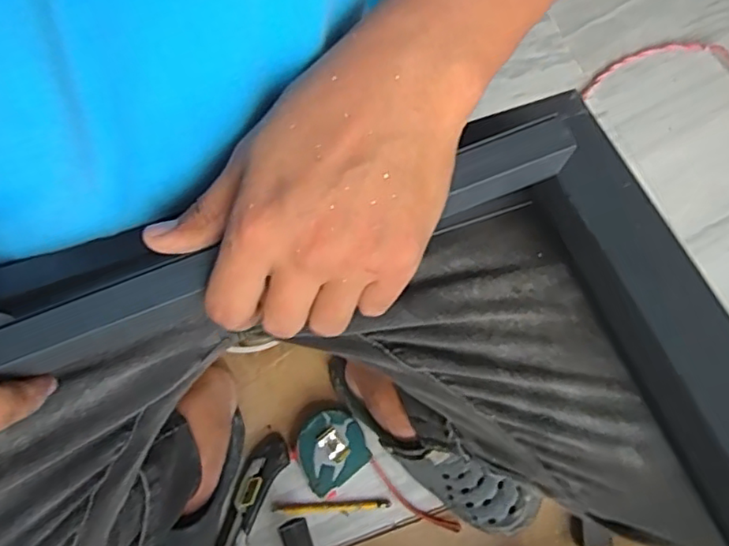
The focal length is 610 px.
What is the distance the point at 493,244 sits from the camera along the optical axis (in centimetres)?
34.8

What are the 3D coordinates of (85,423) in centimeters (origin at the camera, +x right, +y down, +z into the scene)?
(-16.0, 8.6, 35.1)

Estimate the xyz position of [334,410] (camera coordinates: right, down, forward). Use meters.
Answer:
(-0.033, 0.155, 0.690)

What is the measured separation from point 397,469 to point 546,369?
416 mm

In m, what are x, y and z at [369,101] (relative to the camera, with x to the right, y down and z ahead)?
(0.002, -0.064, 0.230)

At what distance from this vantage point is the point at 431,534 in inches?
27.09

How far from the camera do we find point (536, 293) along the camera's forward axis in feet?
1.087

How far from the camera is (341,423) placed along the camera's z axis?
68.4 centimetres

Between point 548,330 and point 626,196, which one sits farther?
point 548,330

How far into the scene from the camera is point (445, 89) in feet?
0.771

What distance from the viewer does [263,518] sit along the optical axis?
26.74 inches

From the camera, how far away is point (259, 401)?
713mm

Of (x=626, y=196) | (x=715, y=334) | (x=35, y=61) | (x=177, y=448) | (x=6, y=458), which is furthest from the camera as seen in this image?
(x=177, y=448)

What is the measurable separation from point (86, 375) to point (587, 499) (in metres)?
0.283

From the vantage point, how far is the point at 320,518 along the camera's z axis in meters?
0.686

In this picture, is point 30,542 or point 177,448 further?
point 177,448

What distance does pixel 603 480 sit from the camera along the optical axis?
1.027ft

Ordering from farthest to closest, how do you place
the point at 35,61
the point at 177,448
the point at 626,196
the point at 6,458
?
1. the point at 177,448
2. the point at 6,458
3. the point at 626,196
4. the point at 35,61

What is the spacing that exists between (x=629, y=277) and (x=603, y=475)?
11.0cm

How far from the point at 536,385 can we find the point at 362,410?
1.219 feet

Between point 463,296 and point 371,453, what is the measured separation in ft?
1.281

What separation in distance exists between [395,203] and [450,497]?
49.4 cm

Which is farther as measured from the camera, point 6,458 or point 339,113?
point 6,458
